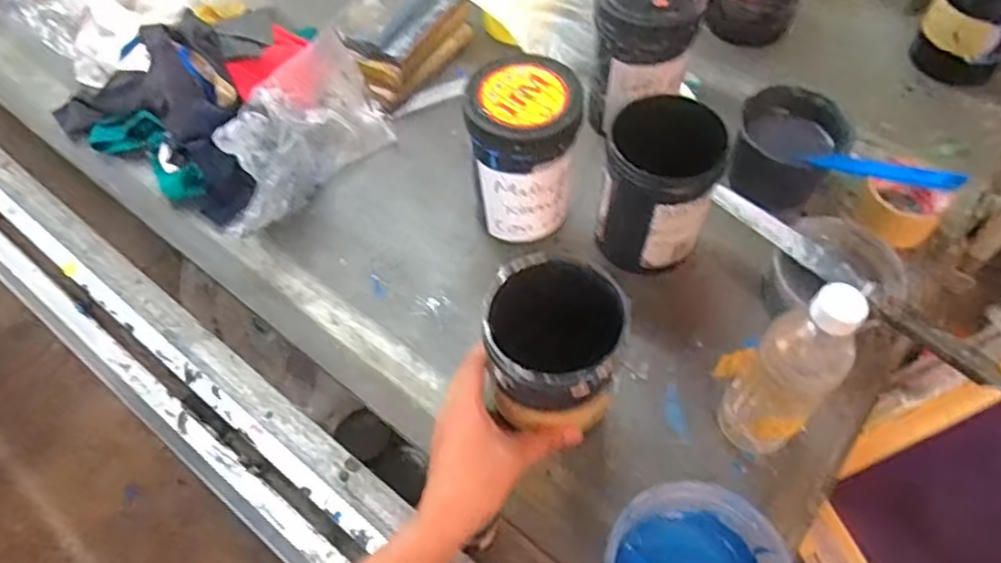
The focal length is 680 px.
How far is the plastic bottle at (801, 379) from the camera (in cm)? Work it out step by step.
Edge pixels: (857, 289), (733, 444)
Physical size ≈ 15.6 cm
Size in pixels = √((857 − 733)² + (444 − 289)²) = 198 px
Distance from the camera = focal length × physical size / size in pixels = 680 × 15.6 / 198 = 53.6 cm
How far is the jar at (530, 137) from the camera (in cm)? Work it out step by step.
Edge pixels: (522, 53), (522, 243)
Physical size ≈ 19.2 cm
Size in pixels = 243 − 53 = 190 px
Distance from the camera = focal length × physical size / size in pixels = 680 × 19.2 / 190 = 68.7 cm
